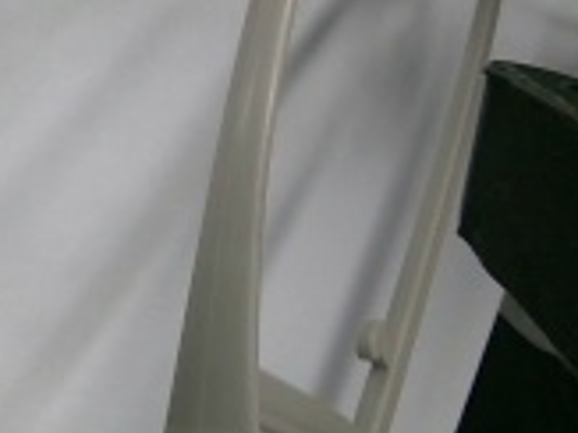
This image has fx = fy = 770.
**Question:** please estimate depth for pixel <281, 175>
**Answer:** Maybe 33.4 cm.

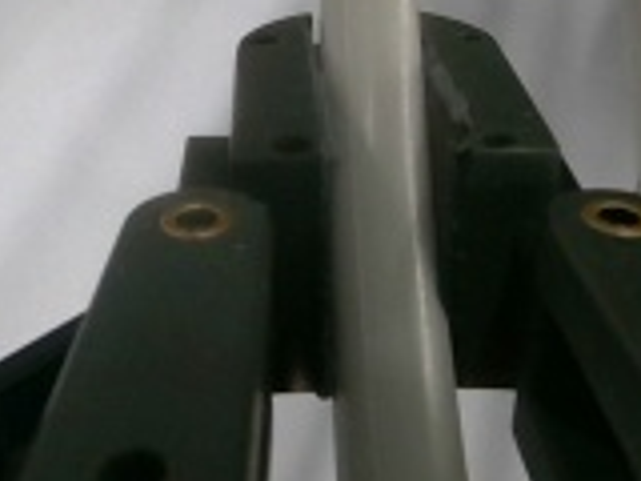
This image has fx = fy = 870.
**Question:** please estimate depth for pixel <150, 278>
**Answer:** Maybe 7.4 cm.

